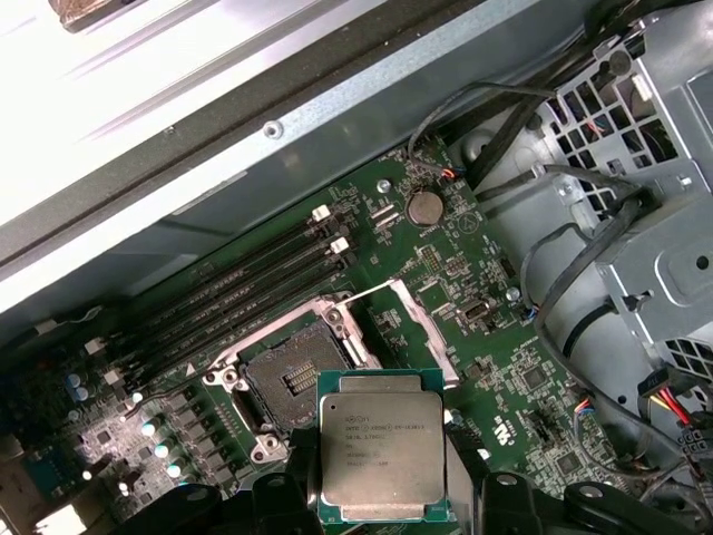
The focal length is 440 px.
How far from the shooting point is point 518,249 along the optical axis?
27.8 cm

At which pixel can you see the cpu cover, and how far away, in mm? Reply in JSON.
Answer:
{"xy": [432, 336], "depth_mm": 261}

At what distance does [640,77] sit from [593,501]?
173 millimetres

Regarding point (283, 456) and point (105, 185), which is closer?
point (105, 185)

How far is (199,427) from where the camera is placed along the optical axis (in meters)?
0.258

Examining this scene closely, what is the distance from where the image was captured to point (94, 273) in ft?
0.589

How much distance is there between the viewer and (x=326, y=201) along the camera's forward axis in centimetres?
26.0

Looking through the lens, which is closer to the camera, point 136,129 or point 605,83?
point 605,83

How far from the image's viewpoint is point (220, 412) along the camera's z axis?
26.3 cm

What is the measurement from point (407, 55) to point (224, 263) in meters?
0.182

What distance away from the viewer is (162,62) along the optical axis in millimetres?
272

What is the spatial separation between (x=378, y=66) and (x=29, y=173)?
27.0cm

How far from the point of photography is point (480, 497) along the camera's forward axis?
0.336ft

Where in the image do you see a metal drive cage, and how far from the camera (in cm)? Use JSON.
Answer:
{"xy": [657, 223], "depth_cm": 18.3}

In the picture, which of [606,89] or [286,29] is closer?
[606,89]

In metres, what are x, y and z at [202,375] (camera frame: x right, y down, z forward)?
(-0.091, 0.060, 0.260)

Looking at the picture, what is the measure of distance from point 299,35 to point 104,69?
0.123m

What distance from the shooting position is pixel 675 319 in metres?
0.185

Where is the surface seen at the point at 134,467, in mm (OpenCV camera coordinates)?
(-135, 117, 264)
